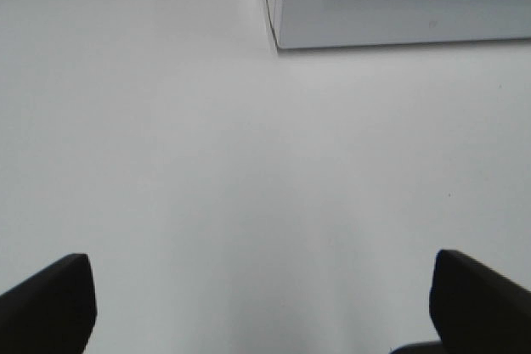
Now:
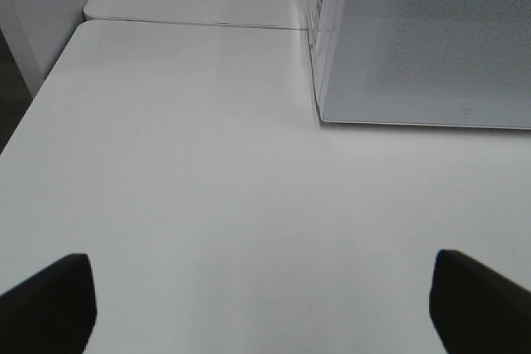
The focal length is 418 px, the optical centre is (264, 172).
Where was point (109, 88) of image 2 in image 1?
[27, 26]
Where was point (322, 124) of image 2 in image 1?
[279, 51]
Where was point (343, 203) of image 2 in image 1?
[308, 141]
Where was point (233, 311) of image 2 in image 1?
[199, 273]
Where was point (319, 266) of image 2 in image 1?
[287, 214]
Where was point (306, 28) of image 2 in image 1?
out of view
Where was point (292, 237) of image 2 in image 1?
[256, 185]
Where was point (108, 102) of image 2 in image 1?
[28, 43]
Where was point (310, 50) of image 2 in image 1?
out of view
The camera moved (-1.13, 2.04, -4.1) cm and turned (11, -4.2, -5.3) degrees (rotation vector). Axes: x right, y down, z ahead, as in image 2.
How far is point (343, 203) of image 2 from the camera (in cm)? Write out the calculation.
Same point in image 1: (308, 141)
Lens distortion: small
With the camera's turn undone = (308, 141) rotated by (-11, 4.2, 5.3) degrees = (339, 227)
Disparity in y = 227 - 203 = 24 px
Pixels from centre = 227 - 172 = 55 px
Depth = (focal length * move down - pixels from centre * move ahead) / disparity = (418 * 2.04 - 55 * (-4.1)) / 24 = (852.72 - (-225.5)) / 24 = 1078.22 / 24 = 44.9 cm
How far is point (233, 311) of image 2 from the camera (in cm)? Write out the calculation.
Same point in image 1: (199, 273)
Lens distortion: small
With the camera's turn undone = (199, 273) rotated by (-11, 4.2, 5.3) degrees = (213, 356)
Disparity in y = 356 - 311 = 45 px
Pixels from centre = 356 - 172 = 184 px
Depth = (focal length * move down - pixels from centre * move ahead) / disparity = (418 * 2.04 - 184 * (-4.1)) / 45 = (852.72 - (-754.4)) / 45 = 1607.12 / 45 = 35.7 cm
